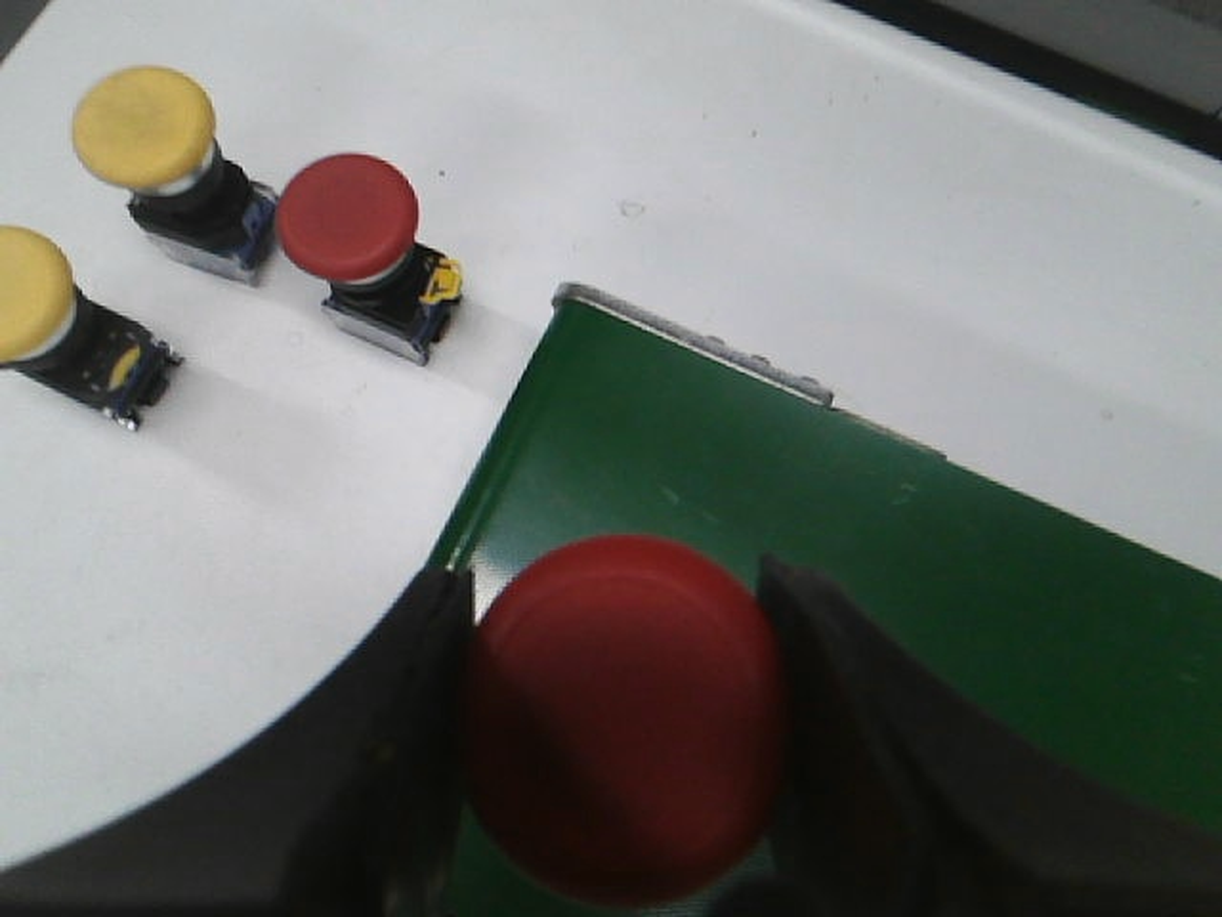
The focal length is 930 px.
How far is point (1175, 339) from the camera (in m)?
0.335
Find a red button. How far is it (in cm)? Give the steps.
Position in the image: (350, 209)
Opposite edges: (277, 217), (417, 217)
Apparent size = 417 - 277 = 140 px
Physical size ≈ 3.7 cm
Distance = focal length · physical size / apparent size = 930 · 3.7 / 140 = 24.6 cm
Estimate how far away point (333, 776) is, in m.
0.072
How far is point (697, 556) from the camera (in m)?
0.112
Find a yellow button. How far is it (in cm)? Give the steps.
Position in the image: (146, 123)
Opposite edges: (73, 127), (214, 127)
Apparent size = 214 - 73 = 141 px
Physical size ≈ 3.7 cm
Distance = focal length · physical size / apparent size = 930 · 3.7 / 141 = 24.4 cm
